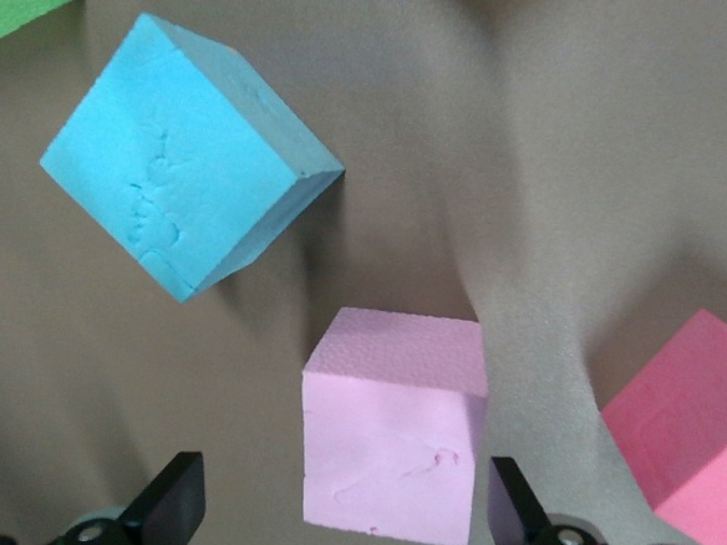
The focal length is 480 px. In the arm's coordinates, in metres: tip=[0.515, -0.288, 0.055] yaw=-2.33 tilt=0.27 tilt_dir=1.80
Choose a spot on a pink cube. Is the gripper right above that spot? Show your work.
Pink cube: pixel (396, 431)
Spot straight below the gripper: (348, 477)
Gap right in the image ≈ 0.017 m
Gap up in the image ≈ 0.020 m
Image right, in the arm's axes = (cos(yaw), sin(yaw)) = (cos(-2.33), sin(-2.33)) = (-0.688, -0.725)
Image up, in the arm's axes = (-sin(yaw), cos(yaw)) = (0.725, -0.688)
Move = gap right * image right + gap up * image up = 0.017 * (-0.688, -0.725) + 0.020 * (0.725, -0.688) = (0.003, -0.026) m
Goal = tip + move = (0.515, -0.288) + (0.003, -0.026) = (0.518, -0.314) m
Distance to move = sqrt(0.003^2 + (-0.026)^2) = 0.026 m
Lined up (within 0.02 m)? 0.026 >= 0.02, so no
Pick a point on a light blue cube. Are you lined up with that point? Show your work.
Light blue cube: pixel (181, 151)
Spot straight below the gripper: (348, 477)
Gap right in the image ≈ -0.045 m
Gap up in the image ≈ 0.109 m
Image right, in the arm's axes = (cos(yaw), sin(yaw)) = (cos(-2.33), sin(-2.33)) = (-0.688, -0.725)
Image up, in the arm's axes = (-sin(yaw), cos(yaw)) = (0.725, -0.688)
Move = gap right * image right + gap up * image up = -0.045 * (-0.688, -0.725) + 0.109 * (0.725, -0.688) = (0.110, -0.042) m
Goal = tip + move = (0.515, -0.288) + (0.110, -0.042) = (0.625, -0.330) m
Distance to move = sqrt(0.110^2 + (-0.042)^2) = 0.118 m
Lined up (within 0.02 m)? 0.118 >= 0.02, so no
